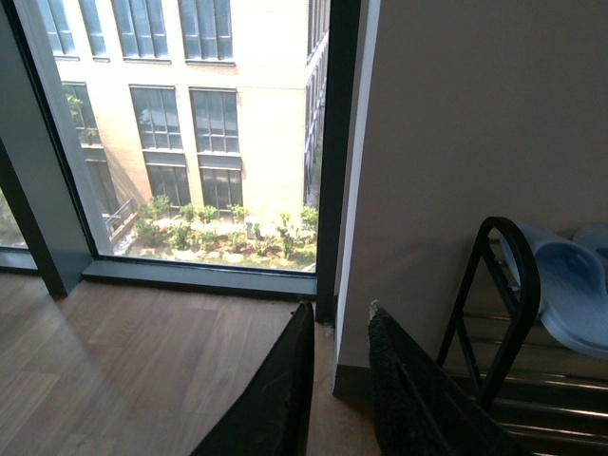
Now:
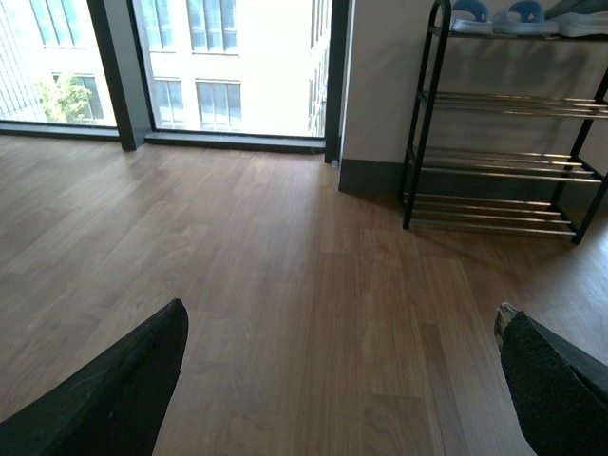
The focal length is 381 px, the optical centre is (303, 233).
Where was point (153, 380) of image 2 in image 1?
on the gripper
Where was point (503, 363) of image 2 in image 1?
on the gripper
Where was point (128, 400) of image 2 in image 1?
on the gripper
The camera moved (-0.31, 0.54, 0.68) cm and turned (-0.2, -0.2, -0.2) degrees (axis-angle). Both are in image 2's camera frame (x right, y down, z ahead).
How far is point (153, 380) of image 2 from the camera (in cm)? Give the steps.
Same point in image 1: it moves with the camera, so can't triangulate
Estimated depth ~ 8.2 cm
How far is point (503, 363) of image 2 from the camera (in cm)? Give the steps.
Same point in image 1: it moves with the camera, so can't triangulate
Estimated depth ~ 9.4 cm
